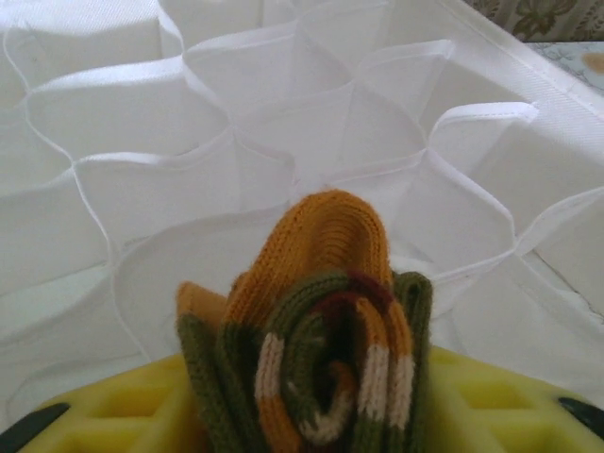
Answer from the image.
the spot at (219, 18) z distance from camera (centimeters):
23.4
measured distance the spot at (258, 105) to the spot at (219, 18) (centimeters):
7.9
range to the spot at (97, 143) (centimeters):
18.3
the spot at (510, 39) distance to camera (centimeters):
19.9
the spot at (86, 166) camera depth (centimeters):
16.8
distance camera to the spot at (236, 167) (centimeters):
18.0
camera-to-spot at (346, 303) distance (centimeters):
6.5
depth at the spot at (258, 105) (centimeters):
20.4
